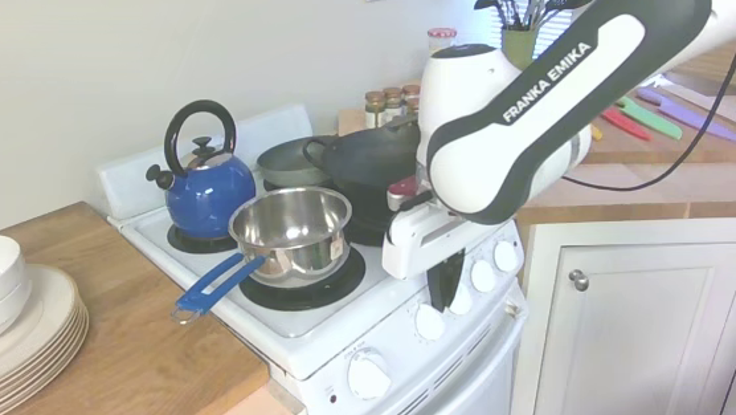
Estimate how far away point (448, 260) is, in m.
0.647
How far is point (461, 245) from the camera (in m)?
0.641
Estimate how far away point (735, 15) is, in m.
0.324
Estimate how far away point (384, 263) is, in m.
0.604
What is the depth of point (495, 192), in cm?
42.8
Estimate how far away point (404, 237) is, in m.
0.570
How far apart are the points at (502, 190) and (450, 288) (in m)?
0.291
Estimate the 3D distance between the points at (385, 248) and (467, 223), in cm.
11.5
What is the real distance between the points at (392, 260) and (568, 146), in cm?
22.6
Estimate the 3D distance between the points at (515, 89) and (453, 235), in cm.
26.6
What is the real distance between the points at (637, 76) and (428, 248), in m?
0.311
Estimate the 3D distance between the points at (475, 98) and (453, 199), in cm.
12.8
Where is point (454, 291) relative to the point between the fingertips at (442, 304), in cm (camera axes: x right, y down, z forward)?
1.2, -2.2, -1.5
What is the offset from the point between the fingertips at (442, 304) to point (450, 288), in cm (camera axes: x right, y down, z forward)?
0.5, -2.7, -2.0
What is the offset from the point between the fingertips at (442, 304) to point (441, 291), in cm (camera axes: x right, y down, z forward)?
-0.9, -2.5, -2.9
